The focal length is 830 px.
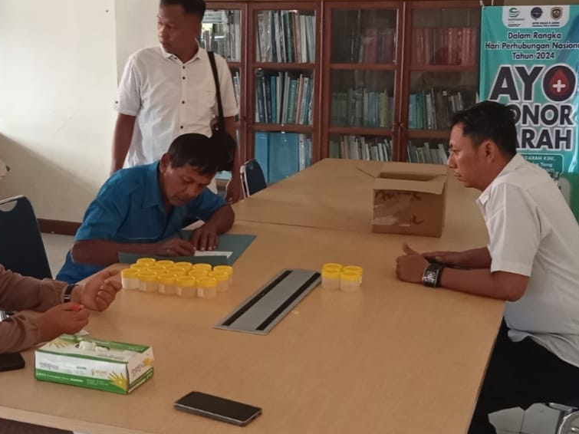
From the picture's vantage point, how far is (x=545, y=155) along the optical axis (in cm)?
505

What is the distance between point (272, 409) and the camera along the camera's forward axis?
4.78 feet

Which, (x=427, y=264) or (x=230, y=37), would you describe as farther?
(x=230, y=37)

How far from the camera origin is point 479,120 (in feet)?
7.42

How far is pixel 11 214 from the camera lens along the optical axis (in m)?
2.61

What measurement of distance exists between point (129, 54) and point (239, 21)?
0.76 metres

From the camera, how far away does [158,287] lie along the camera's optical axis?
7.08 ft

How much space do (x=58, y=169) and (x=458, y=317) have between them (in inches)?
163

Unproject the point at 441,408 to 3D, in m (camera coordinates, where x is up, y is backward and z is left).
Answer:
(-0.34, -1.50, -0.27)

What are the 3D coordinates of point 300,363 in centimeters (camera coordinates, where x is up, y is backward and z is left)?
(-30, -169, -2)

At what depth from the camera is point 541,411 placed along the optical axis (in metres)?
3.09

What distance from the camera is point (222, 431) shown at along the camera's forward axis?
1.37m

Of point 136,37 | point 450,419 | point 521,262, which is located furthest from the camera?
point 136,37

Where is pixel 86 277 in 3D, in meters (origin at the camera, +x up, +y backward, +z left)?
(-0.19, -2.59, 0.64)

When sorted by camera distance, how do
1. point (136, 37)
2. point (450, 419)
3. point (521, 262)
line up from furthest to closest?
1. point (136, 37)
2. point (521, 262)
3. point (450, 419)

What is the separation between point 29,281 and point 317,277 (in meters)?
0.77

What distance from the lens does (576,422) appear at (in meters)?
3.03

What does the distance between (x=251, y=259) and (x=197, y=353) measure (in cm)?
82

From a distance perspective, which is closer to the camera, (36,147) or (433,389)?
(433,389)

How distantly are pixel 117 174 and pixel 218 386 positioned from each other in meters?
1.23

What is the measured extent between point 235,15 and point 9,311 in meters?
3.61

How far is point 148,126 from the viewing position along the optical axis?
11.6 ft

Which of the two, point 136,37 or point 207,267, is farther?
point 136,37
